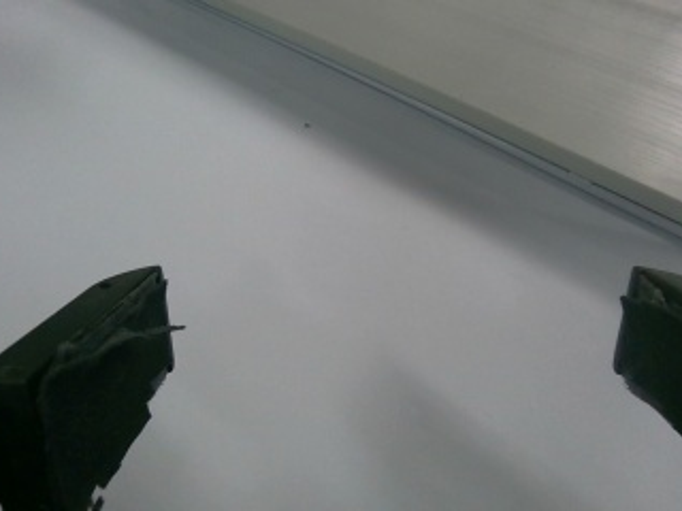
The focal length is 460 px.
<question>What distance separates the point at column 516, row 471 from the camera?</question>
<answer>Roughly 5.3 in</answer>
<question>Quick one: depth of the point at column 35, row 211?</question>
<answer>Roughly 7.9 in</answer>
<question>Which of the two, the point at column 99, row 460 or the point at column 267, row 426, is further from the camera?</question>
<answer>The point at column 267, row 426</answer>
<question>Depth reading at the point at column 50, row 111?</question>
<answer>Roughly 9.4 in</answer>
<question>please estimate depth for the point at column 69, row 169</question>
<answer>Roughly 8.5 in</answer>
